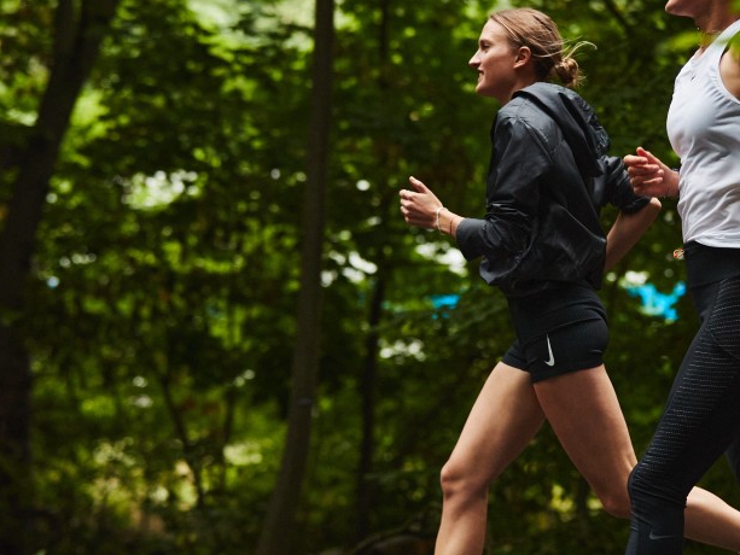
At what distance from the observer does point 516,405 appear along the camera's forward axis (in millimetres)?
4550

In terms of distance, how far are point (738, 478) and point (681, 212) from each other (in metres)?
0.82

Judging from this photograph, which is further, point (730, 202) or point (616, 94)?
point (616, 94)

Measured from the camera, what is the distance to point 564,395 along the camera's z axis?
4420 millimetres

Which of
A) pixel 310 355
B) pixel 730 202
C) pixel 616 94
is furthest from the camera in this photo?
pixel 310 355

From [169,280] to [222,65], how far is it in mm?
1981

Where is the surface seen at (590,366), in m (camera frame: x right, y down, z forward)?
(0.65, 0.26, 4.42)

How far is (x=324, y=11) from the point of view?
371 inches

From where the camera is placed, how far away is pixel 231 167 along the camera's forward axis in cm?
1210

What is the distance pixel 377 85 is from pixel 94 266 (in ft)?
9.69

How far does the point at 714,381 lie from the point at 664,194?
2.81ft

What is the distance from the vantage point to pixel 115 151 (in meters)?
12.0

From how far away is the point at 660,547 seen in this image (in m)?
4.03

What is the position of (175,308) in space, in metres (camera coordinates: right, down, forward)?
(-1.63, 0.26, 13.01)

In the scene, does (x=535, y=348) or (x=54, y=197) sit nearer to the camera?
(x=535, y=348)

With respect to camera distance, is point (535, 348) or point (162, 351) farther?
point (162, 351)

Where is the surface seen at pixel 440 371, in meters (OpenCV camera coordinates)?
(0.51, 0.68, 11.03)

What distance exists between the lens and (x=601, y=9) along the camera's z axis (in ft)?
33.7

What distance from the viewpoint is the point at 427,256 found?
39.4ft

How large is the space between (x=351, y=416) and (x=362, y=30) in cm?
344

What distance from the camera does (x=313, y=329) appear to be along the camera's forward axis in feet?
31.5

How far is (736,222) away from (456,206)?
740 centimetres

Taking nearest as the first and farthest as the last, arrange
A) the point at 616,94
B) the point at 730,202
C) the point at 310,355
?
the point at 730,202, the point at 616,94, the point at 310,355
